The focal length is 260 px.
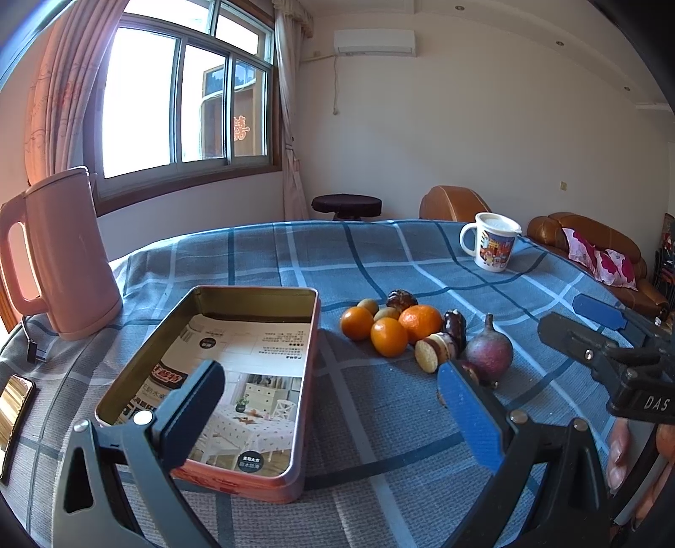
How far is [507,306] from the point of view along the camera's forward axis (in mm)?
326

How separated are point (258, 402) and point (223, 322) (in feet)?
0.423

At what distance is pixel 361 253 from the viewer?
445mm

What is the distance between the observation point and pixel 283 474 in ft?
0.332

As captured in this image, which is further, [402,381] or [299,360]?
[299,360]

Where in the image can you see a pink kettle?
(63, 257)

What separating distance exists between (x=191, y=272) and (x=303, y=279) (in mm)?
184

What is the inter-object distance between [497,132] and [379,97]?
120.5cm

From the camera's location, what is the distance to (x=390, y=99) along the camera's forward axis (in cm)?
192.2

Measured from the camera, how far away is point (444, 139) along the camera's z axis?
1.962m

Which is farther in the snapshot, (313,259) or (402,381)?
(313,259)

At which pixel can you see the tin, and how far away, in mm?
(306, 380), 166 mm

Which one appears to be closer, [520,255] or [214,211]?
[520,255]

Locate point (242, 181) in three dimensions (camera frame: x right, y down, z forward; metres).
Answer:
(-0.650, -0.791, 1.720)

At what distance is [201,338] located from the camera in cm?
25.8

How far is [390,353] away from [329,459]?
0.389ft

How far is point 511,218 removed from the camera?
2.092 m

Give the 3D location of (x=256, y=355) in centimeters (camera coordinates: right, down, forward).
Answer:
(-7.3, 6.6, 24.3)

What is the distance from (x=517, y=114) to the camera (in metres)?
1.579
